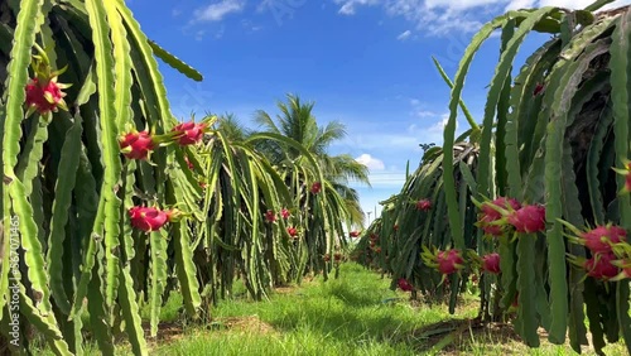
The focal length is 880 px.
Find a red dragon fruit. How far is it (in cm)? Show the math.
Location: (148, 219)
Edge pixels: (129, 216), (168, 220)
Apparent span = √((168 − 129)² + (220 − 216)²) = 39 px
Real span ≈ 11.0 cm
Distance from the camera = focal length × real span ÷ apparent span = 880 × 11.0 ÷ 39 = 248.2 cm
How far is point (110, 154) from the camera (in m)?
2.324
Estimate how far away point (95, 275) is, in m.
2.376
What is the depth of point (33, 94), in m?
2.289
